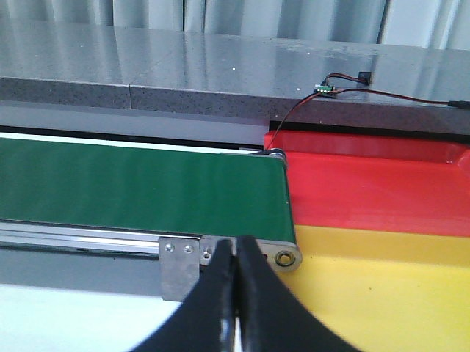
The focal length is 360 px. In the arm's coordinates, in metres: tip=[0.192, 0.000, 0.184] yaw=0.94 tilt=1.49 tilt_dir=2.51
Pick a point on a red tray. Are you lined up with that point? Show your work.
Red tray: pixel (353, 181)
Going straight down, the gripper lands: below the picture
Offset right in the picture: about 0.171 m
Offset up in the picture: about 0.365 m
Picture right, in the arm's axes = (cos(yaw), sin(yaw)) = (cos(0.94), sin(0.94)) = (0.590, 0.808)
Picture up, in the arm's axes = (-sin(yaw), cos(yaw)) = (-0.808, 0.590)
Move = offset right * picture right + offset up * picture up = 0.171 * (0.590, 0.808) + 0.365 * (-0.808, 0.590) = (-0.194, 0.354) m
Goal = tip + move = (0.192, 0.000) + (-0.194, 0.354) = (-0.002, 0.354) m
Length of the move = sqrt((-0.194)^2 + 0.354^2) = 0.404 m
Lined up (within 0.02 m)? 0.404 >= 0.02, so no
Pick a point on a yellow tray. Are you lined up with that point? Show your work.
Yellow tray: pixel (391, 291)
Going straight down, the gripper lands: below the picture
Offset right in the picture: about 0.146 m
Offset up in the picture: about 0.163 m
Picture right, in the arm's axes = (cos(yaw), sin(yaw)) = (cos(0.94), sin(0.94)) = (0.590, 0.808)
Picture up, in the arm's axes = (-sin(yaw), cos(yaw)) = (-0.808, 0.590)
Move = offset right * picture right + offset up * picture up = 0.146 * (0.590, 0.808) + 0.163 * (-0.808, 0.590) = (-0.046, 0.214) m
Goal = tip + move = (0.192, 0.000) + (-0.046, 0.214) = (0.146, 0.214) m
Length of the move = sqrt((-0.046)^2 + 0.214^2) = 0.219 m
Lined up (within 0.02 m)? 0.219 >= 0.02, so no
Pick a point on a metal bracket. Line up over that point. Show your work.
Metal bracket: pixel (178, 252)
Going straight down, the gripper lands: below the picture
Offset right in the picture: about -0.044 m
Offset up in the picture: about 0.143 m
Picture right, in the arm's axes = (cos(yaw), sin(yaw)) = (cos(0.94), sin(0.94)) = (0.590, 0.808)
Picture up, in the arm's axes = (-sin(yaw), cos(yaw)) = (-0.808, 0.590)
Move = offset right * picture right + offset up * picture up = -0.044 * (0.590, 0.808) + 0.143 * (-0.808, 0.590) = (-0.142, 0.049) m
Goal = tip + move = (0.192, 0.000) + (-0.142, 0.049) = (0.050, 0.049) m
Length of the move = sqrt((-0.142)^2 + 0.049^2) = 0.150 m
Lined up before moving (within 0.02 m)? 0.150 >= 0.02, so no
